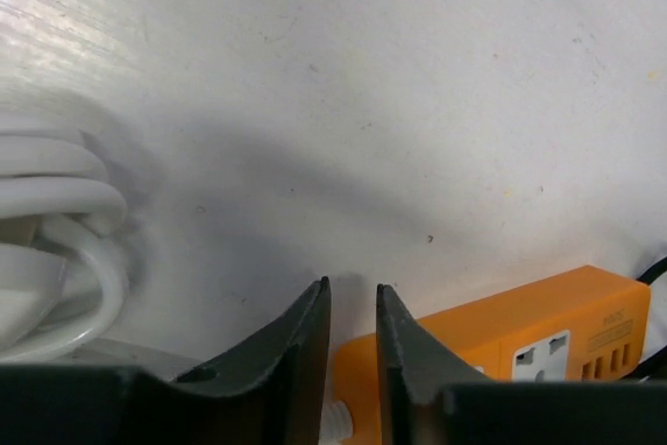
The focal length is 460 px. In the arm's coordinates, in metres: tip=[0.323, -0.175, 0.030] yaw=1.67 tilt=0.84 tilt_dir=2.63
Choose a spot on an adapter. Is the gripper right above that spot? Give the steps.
Adapter: pixel (573, 325)
Spot straight below the gripper: (328, 278)
Error right in the picture: about 0.100 m
Error up in the picture: about -0.028 m
Picture right, in the arm's axes = (cos(yaw), sin(yaw)) = (cos(1.67), sin(1.67)) = (-0.099, 0.995)
Picture up, in the arm's axes = (-sin(yaw), cos(yaw)) = (-0.995, -0.099)
Move = error right * picture right + error up * picture up = 0.100 * (-0.099, 0.995) + (-0.028) * (-0.995, -0.099) = (0.018, 0.102) m
Goal = tip + move = (0.323, -0.175) + (0.018, 0.102) = (0.341, -0.073) m
Distance to move = sqrt(0.018^2 + 0.102^2) = 0.104 m
Lined up (within 0.02 m)? 0.104 >= 0.02, so no
